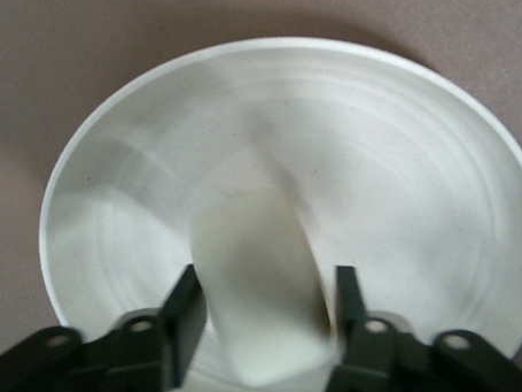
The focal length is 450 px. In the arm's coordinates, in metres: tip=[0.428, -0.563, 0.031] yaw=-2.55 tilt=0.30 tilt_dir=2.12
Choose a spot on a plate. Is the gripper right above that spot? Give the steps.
Plate: at (385, 144)
Spot straight below the gripper: (269, 306)
Offset right in the image ≈ 0.045 m
Offset up in the image ≈ 0.054 m
Image right, in the arm's axes = (cos(yaw), sin(yaw)) = (cos(-2.55), sin(-2.55)) = (-0.830, -0.558)
Image up, in the arm's axes = (-sin(yaw), cos(yaw)) = (0.558, -0.830)
Move = offset right · image right + offset up · image up = 0.045 · (-0.830, -0.558) + 0.054 · (0.558, -0.830) = (-0.007, -0.070) m
Target = tip + move = (0.428, -0.563) + (-0.007, -0.070) = (0.421, -0.633) m
Length of the move = √((-0.007)² + (-0.070)²) = 0.070 m
Lined up (within 0.02 m)? 0.070 ≥ 0.02, so no
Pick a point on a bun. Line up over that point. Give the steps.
Bun: at (258, 287)
Spot straight below the gripper: (269, 306)
Offset right in the image ≈ -0.001 m
Offset up in the image ≈ 0.020 m
Image right, in the arm's axes = (cos(yaw), sin(yaw)) = (cos(-2.55), sin(-2.55)) = (-0.830, -0.558)
Image up, in the arm's axes = (-sin(yaw), cos(yaw)) = (0.558, -0.830)
Move = offset right · image right + offset up · image up = -0.001 · (-0.830, -0.558) + 0.020 · (0.558, -0.830) = (0.012, -0.016) m
Target = tip + move = (0.428, -0.563) + (0.012, -0.016) = (0.440, -0.579) m
Length of the move = √(0.012² + (-0.016)²) = 0.02000 m
Lined up before the move (within 0.02 m)? 0.02000 ≥ 0.02, so no
